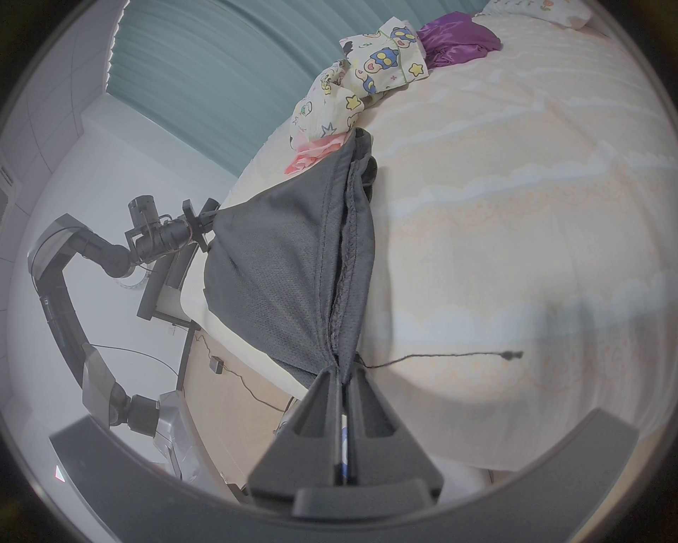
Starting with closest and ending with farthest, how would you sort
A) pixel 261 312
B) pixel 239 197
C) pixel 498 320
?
pixel 498 320 → pixel 261 312 → pixel 239 197

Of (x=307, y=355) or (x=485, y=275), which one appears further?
(x=307, y=355)

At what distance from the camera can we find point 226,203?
2.575 ft

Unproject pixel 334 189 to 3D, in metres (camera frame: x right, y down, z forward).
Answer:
(-0.003, -0.064, 0.135)

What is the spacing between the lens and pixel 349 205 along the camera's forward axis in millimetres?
125

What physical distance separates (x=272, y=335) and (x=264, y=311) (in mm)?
24

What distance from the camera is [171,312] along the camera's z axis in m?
1.652

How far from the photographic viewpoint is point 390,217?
115 mm

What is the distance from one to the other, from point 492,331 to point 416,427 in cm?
5.3

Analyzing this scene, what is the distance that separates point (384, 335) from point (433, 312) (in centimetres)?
2.6

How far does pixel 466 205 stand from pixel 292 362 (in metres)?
0.141

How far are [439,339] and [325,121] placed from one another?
260mm

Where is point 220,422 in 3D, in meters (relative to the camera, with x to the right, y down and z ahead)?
(-0.843, 1.069, 0.924)

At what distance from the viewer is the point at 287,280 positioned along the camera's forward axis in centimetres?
13.5

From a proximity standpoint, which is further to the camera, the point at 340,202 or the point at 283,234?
the point at 283,234

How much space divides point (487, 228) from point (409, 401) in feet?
0.291

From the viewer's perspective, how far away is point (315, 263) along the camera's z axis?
125 mm

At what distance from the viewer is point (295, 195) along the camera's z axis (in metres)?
0.164

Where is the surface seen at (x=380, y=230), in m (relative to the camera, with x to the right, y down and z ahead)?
(0.028, -0.027, 0.116)

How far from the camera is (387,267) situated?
102mm

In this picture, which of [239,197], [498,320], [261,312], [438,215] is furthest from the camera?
[239,197]

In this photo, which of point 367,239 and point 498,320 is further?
point 367,239

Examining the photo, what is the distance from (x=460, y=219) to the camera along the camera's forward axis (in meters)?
0.084
